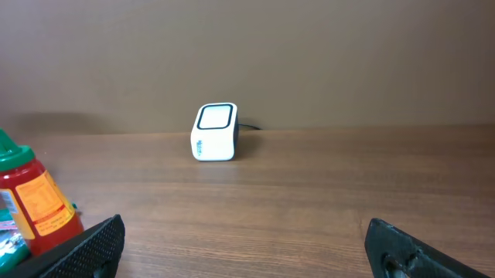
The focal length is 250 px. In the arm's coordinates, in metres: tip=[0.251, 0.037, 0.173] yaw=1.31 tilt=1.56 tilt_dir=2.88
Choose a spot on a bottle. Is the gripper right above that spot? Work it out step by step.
Bottle: pixel (45, 216)
Going straight down, the gripper lands: below the image
Offset right in the image ≈ -0.255 m
Offset up in the image ≈ 0.158 m
Image right, in the arm's axes = (cos(yaw), sin(yaw)) = (cos(1.31), sin(1.31)) = (0.258, 0.966)
Image up, in the arm's axes = (-sin(yaw), cos(yaw)) = (-0.966, 0.258)
Move = offset right · image right + offset up · image up = -0.255 · (0.258, 0.966) + 0.158 · (-0.966, 0.258) = (-0.218, -0.206) m
New position = tip + move = (0.251, 0.037) + (-0.218, -0.206) = (0.033, -0.169) m
Distance to move = √((-0.218)² + (-0.206)²) = 0.300 m
Lined up (within 0.02 m)? 0.300 ≥ 0.02, so no
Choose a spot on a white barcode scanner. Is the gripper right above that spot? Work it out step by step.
White barcode scanner: pixel (215, 128)
Going straight down, the gripper lands: below the image
Offset right in the image ≈ -0.078 m
Offset up in the image ≈ 0.404 m
Image right, in the arm's axes = (cos(yaw), sin(yaw)) = (cos(1.31), sin(1.31)) = (0.258, 0.966)
Image up, in the arm's axes = (-sin(yaw), cos(yaw)) = (-0.966, 0.258)
Move = offset right · image right + offset up · image up = -0.078 · (0.258, 0.966) + 0.404 · (-0.966, 0.258) = (-0.410, 0.029) m
New position = tip + move = (0.251, 0.037) + (-0.410, 0.029) = (-0.159, 0.066) m
Distance to move = √((-0.410)² + 0.029²) = 0.411 m
Lined up (within 0.02 m)? 0.411 ≥ 0.02, so no
